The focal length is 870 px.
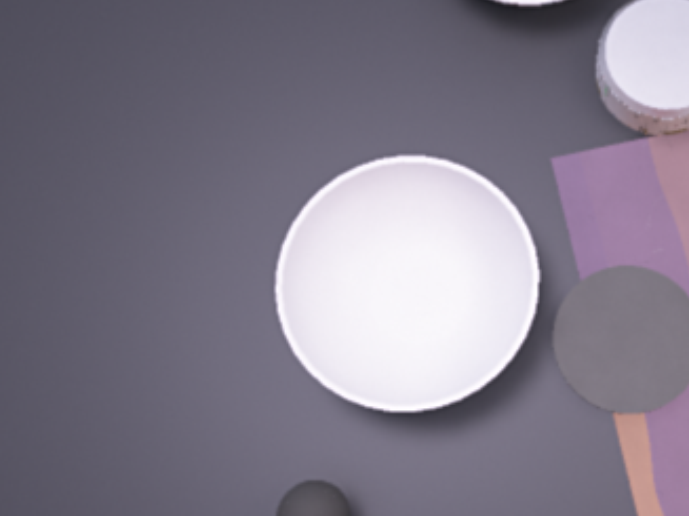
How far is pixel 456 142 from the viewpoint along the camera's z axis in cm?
57.3

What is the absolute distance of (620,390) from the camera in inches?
19.83

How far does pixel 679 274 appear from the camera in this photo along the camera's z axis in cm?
51.8

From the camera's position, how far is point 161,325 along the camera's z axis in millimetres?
583

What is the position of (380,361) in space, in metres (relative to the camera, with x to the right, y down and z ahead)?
(0.023, 0.063, 0.537)

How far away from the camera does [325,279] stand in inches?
21.62

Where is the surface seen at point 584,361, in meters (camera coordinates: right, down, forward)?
(0.146, 0.062, 0.513)

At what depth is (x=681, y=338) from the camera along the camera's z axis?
50.3 centimetres

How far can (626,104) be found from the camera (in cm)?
52.2

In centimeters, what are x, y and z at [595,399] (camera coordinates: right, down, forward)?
(15.1, 8.5, 50.6)

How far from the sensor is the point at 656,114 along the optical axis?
51.5cm

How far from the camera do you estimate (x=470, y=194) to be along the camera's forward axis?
52.7 cm
